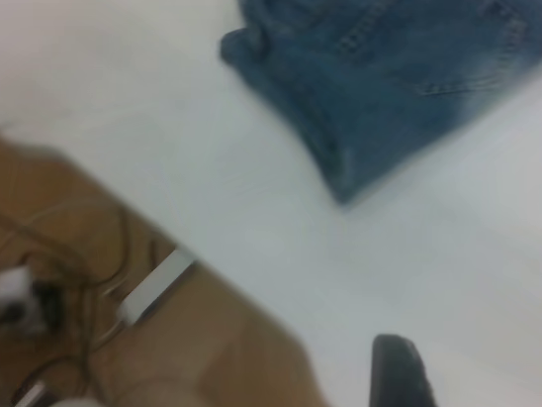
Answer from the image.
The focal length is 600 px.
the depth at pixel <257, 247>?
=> Roughly 49.8 cm.
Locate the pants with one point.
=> <394, 61>
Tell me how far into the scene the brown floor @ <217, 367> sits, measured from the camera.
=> 143.2 cm.
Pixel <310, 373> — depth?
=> It's about 43.5 cm away.
